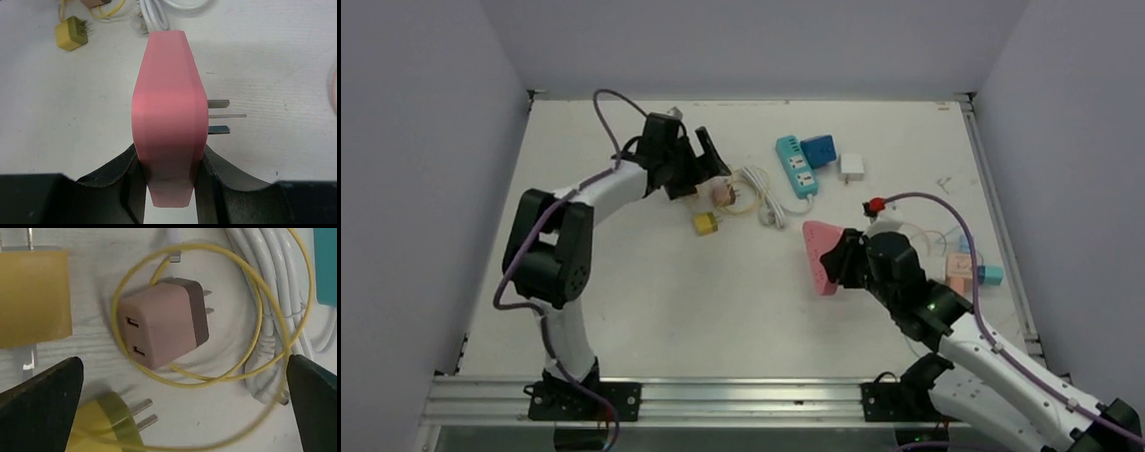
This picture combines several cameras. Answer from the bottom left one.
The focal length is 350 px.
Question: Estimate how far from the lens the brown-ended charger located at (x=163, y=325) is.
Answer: 0.191 m.

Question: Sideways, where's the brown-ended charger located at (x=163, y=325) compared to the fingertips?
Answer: 0.014 m left.

